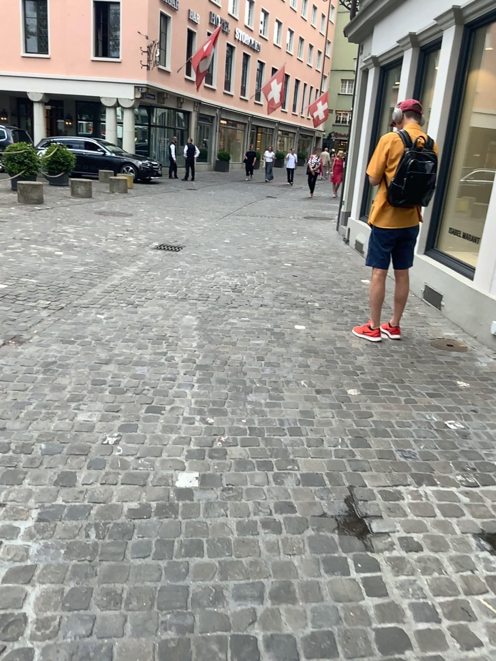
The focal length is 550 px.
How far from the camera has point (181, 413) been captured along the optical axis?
2.86 metres

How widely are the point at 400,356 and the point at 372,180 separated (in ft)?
4.09

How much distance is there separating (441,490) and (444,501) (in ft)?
0.25

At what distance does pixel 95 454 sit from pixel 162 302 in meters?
2.50

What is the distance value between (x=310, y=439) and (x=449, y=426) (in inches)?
30.9

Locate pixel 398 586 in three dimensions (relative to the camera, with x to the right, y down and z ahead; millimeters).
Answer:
(485, 845, 1770)

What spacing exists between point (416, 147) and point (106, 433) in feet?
8.97

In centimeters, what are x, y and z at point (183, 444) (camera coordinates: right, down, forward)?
(-30, 56, 256)

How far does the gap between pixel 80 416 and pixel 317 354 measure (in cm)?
172

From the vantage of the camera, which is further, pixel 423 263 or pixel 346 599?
pixel 423 263

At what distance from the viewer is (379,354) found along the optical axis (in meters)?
3.91

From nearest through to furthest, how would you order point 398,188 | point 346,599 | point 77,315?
point 346,599 < point 398,188 < point 77,315

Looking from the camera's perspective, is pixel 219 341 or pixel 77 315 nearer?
pixel 219 341

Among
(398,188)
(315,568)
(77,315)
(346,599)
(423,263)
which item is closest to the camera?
(346,599)

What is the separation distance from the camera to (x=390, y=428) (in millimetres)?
2814

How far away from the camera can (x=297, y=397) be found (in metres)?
3.12

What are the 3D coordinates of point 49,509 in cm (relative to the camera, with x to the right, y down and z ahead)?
(-75, 70, 207)

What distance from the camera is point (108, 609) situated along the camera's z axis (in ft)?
5.36

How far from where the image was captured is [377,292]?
4.10 meters

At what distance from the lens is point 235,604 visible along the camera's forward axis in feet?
5.48

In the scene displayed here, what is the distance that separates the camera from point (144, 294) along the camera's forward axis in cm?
500

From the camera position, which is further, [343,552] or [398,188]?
[398,188]

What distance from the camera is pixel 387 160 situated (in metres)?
3.77
